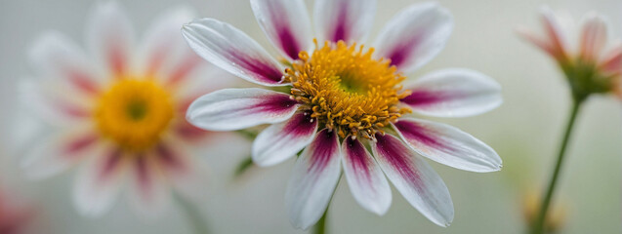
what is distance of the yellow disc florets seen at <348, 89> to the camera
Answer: 15.1 cm.
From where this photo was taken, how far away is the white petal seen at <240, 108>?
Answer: 13.2 cm.
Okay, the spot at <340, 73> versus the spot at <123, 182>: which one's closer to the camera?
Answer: The spot at <340, 73>.
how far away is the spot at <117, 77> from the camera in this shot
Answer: 18.8 cm.
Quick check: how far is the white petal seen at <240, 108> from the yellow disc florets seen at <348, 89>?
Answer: 2.5 cm.
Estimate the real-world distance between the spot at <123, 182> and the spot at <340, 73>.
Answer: 5.8 cm.
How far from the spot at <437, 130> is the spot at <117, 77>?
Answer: 7.1 cm.
